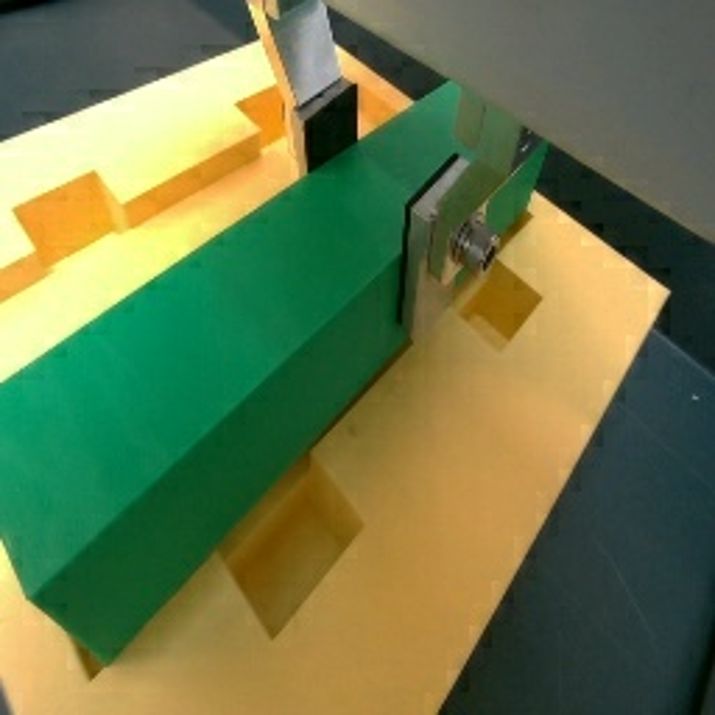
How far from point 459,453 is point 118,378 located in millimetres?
94

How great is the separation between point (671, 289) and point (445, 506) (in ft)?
0.643

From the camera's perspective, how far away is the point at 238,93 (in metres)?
0.221

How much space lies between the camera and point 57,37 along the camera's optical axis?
0.336 meters

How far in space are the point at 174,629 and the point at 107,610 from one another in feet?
0.064

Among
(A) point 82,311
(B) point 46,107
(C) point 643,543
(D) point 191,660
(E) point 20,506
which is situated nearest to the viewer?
(E) point 20,506

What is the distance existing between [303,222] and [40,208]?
124 mm

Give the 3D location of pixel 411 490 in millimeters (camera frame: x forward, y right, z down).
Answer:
(126, 18, 29)

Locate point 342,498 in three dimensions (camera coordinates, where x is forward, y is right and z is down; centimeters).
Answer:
(12.5, -0.2, 3.0)

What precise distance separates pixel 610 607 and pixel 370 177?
0.509ft

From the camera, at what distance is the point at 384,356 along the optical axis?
0.453 ft

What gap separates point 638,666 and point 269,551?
0.467ft

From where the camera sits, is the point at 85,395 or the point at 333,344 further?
the point at 333,344

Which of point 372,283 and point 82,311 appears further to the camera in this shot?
point 82,311

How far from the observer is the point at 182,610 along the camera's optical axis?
0.345ft

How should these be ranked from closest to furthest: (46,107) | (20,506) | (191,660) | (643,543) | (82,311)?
(20,506)
(191,660)
(82,311)
(643,543)
(46,107)

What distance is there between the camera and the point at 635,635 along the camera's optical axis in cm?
16.6

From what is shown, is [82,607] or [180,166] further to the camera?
[180,166]

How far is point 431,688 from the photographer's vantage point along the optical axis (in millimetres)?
102

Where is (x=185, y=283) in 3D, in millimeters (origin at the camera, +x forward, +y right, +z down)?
(107, -40, -14)

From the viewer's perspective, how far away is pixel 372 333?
0.124m

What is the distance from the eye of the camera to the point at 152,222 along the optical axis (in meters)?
0.183

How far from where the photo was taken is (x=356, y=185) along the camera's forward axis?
130mm
